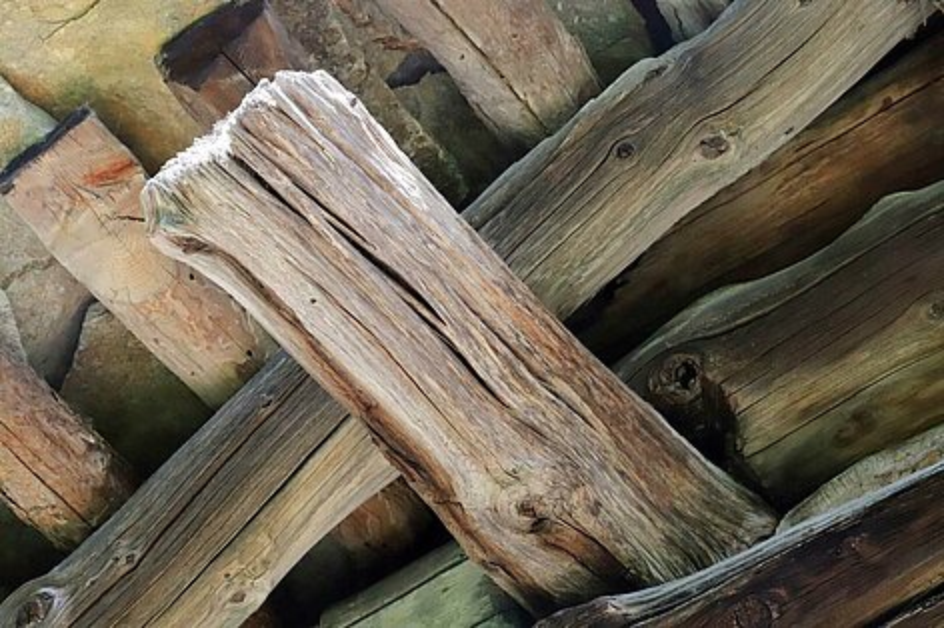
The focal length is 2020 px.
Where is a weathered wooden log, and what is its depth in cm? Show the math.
Pixel: (443, 349)
Edge pixels: (215, 133), (689, 571)
Size in the image = √((689 − 215)² + (571 − 133)²) = 645 px
Physical size ≈ 55.0 cm
Distance from the camera = focal length × physical size / size in the image = 2020 × 55.0 / 645 = 172.2 cm
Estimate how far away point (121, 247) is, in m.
2.048
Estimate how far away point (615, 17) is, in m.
2.135
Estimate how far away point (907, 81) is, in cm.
200.7
